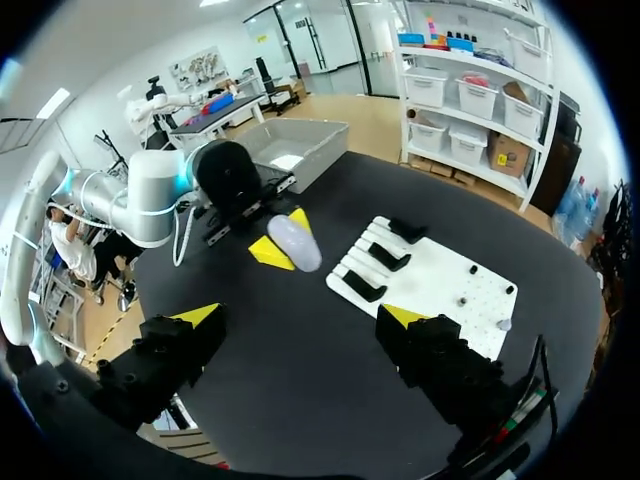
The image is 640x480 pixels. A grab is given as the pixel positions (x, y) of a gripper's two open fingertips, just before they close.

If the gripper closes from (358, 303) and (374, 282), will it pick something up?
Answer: Yes

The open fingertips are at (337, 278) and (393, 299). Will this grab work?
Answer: No

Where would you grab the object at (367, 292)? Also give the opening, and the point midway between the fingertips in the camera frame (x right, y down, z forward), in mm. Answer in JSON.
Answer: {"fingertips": [[354, 302], [372, 279]], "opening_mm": 43, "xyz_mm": [79, 81, 285]}

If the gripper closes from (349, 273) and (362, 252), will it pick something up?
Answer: No

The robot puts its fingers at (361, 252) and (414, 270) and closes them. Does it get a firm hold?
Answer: Yes

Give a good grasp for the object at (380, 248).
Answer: [[380, 272], [394, 251]]

